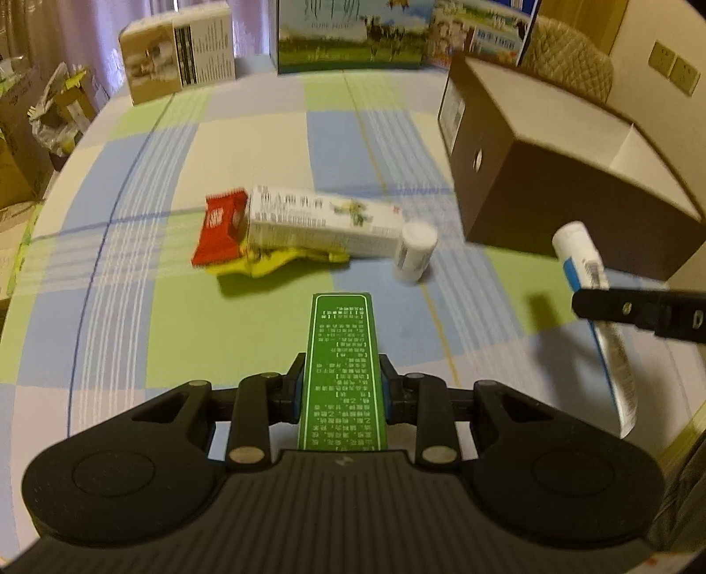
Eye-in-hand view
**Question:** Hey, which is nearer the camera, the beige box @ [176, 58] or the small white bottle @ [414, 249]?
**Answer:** the small white bottle

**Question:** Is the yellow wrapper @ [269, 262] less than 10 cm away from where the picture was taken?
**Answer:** No.

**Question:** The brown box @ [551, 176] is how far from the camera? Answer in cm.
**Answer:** 21.4 cm, roughly.

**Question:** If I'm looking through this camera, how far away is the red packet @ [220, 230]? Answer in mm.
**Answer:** Its depth is about 249 mm.

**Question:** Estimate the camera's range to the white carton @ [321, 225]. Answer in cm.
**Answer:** Maybe 23.6 cm.

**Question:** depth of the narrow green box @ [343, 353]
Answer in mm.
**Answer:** The depth is 129 mm.

